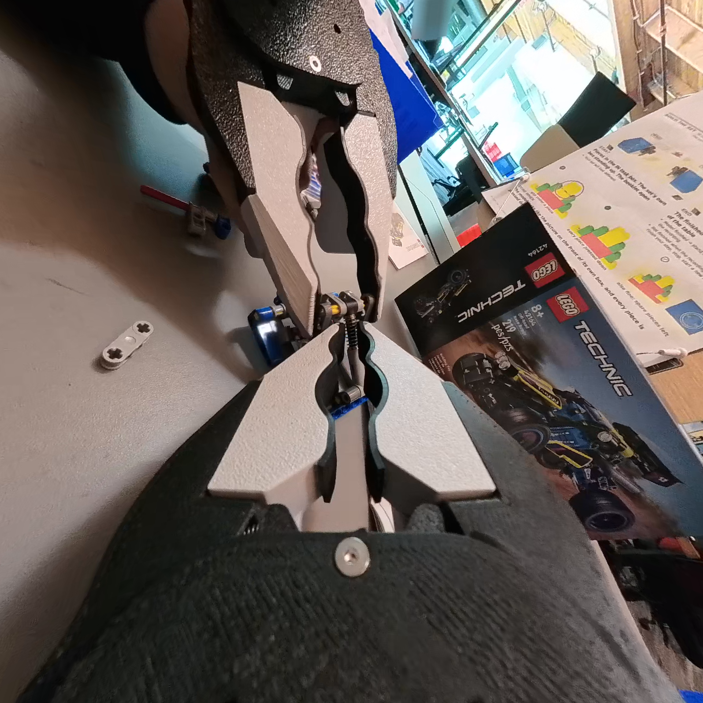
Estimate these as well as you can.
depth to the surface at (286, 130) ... 5 in
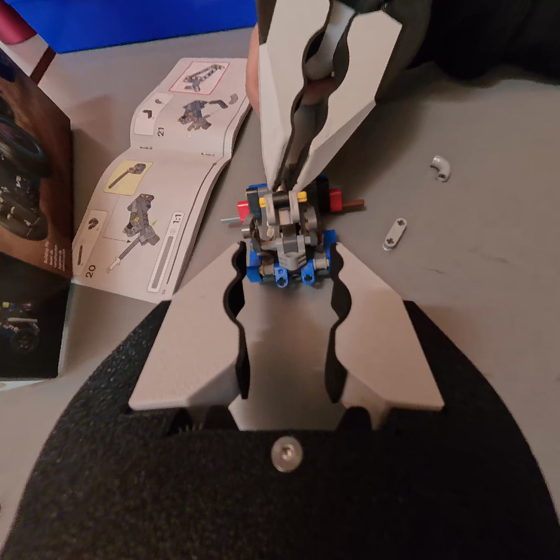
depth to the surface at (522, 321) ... 6 in
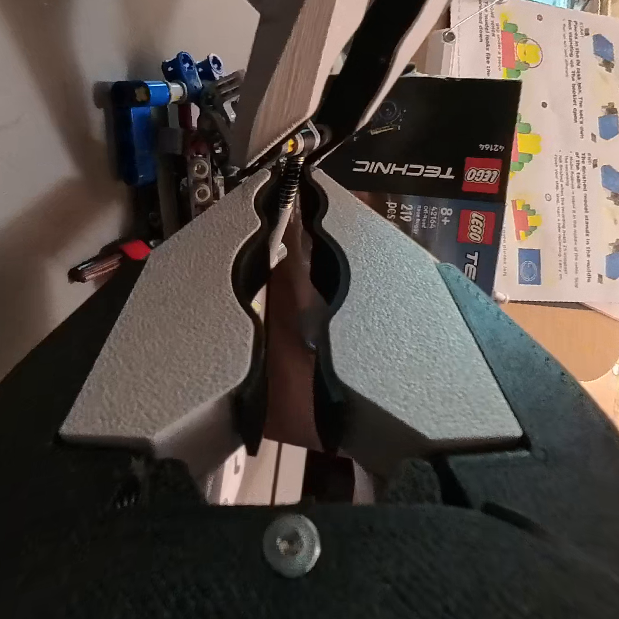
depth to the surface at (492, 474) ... 3 in
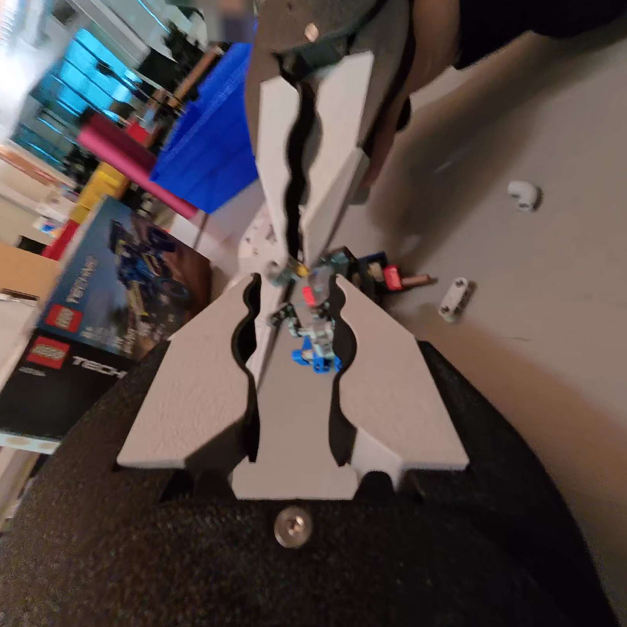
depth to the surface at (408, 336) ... 4 in
